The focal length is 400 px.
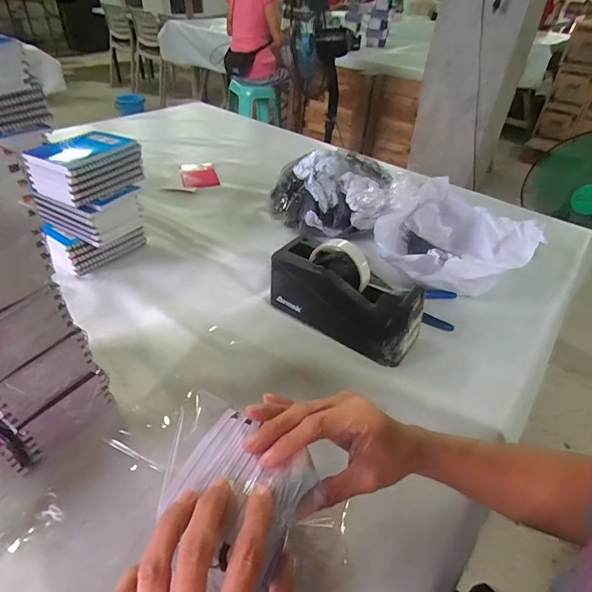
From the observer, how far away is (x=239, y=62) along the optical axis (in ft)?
7.435

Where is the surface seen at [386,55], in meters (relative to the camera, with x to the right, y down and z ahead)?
(0.507, -1.346, 2.244)

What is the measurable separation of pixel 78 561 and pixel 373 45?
2.701m

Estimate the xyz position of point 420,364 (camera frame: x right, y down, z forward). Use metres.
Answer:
(0.160, 0.088, 0.514)

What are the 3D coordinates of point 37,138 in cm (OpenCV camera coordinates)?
(-39.6, -24.1, 61.3)

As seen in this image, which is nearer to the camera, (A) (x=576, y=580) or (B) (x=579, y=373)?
(A) (x=576, y=580)

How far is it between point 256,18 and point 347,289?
2.120 m

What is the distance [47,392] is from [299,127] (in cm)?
235.3

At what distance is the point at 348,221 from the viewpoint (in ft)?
2.270

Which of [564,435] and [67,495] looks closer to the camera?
[67,495]

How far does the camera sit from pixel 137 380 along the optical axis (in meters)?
0.472

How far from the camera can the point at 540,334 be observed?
57.4 cm

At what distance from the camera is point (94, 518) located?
1.184 feet

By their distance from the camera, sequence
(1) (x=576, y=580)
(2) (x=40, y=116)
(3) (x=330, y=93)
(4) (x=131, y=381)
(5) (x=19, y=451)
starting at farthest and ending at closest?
(3) (x=330, y=93), (2) (x=40, y=116), (4) (x=131, y=381), (5) (x=19, y=451), (1) (x=576, y=580)

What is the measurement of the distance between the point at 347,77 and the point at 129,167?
67.91 inches

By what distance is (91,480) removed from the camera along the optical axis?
1.265ft

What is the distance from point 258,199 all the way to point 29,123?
39.3 cm

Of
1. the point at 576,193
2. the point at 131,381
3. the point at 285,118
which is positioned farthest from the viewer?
the point at 285,118

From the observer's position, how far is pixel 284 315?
57.0cm

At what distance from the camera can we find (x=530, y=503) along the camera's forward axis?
33.0cm

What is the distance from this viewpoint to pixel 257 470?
265mm

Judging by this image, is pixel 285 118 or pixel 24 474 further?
pixel 285 118

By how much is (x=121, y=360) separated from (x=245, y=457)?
0.942ft
